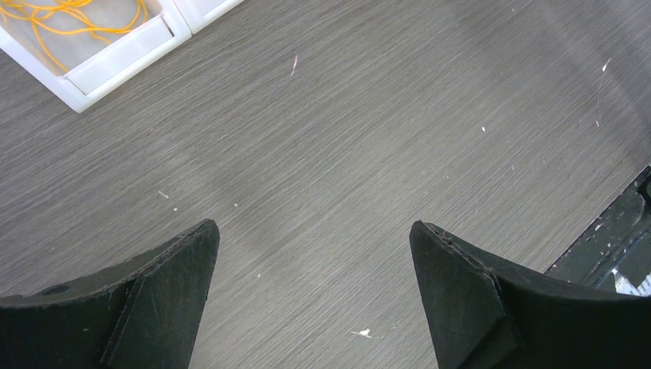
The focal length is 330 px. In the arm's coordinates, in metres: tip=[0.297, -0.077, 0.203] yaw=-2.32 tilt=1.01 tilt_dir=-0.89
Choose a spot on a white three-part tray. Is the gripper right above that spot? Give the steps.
White three-part tray: pixel (102, 64)
Where the gripper would land: (279, 225)
Error right in the picture ≈ -0.152 m
Error up in the picture ≈ 0.133 m
Picture right, in the arm's axes = (cos(yaw), sin(yaw)) = (cos(-2.32), sin(-2.32)) = (-0.681, -0.732)
Picture up, in the arm's axes = (-sin(yaw), cos(yaw)) = (0.732, -0.681)
Move = error right × picture right + error up × picture up = -0.152 × (-0.681, -0.732) + 0.133 × (0.732, -0.681) = (0.201, 0.021) m
Goal = tip + move = (0.297, -0.077) + (0.201, 0.021) = (0.498, -0.056) m
Length of the move = √(0.201² + 0.021²) = 0.202 m
Lined up (within 0.02 m)? 0.202 ≥ 0.02, so no
